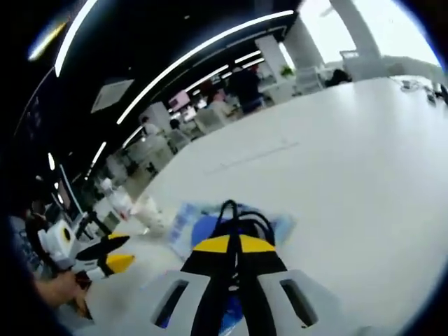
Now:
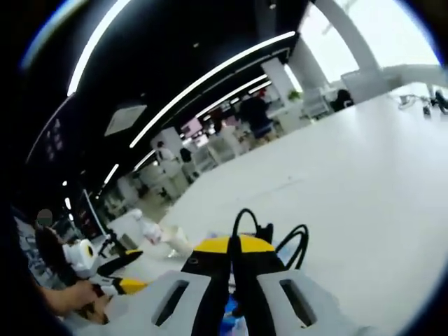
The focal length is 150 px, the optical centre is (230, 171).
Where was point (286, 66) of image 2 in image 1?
[281, 43]
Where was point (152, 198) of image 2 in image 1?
[142, 175]
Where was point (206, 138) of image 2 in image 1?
[195, 111]
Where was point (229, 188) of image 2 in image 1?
[212, 156]
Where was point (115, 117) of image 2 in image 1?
[101, 93]
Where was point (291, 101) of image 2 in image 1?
[284, 78]
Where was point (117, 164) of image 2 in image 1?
[105, 142]
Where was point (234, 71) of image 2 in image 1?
[226, 45]
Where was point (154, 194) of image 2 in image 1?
[143, 171]
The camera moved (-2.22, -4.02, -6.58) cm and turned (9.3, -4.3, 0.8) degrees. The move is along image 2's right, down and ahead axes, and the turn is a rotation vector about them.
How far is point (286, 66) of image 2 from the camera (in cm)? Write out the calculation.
In image 1: (281, 43)
Lens distortion: too large to triangulate
Estimated depth ~ 451.7 cm
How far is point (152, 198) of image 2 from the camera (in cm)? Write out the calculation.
In image 1: (142, 175)
Lens distortion: too large to triangulate
Estimated depth ~ 478.2 cm
